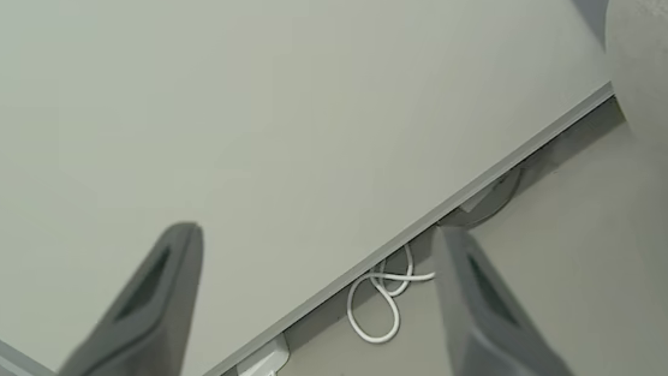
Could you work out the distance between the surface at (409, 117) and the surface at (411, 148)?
0.045 m

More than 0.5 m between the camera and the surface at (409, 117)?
Yep

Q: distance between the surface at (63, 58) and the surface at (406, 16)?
0.407 m

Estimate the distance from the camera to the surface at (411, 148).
0.789 m

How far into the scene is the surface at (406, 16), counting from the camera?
0.699 m

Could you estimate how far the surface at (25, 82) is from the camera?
0.698 m

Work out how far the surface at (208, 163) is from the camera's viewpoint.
0.774 m

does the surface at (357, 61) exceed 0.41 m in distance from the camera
Yep

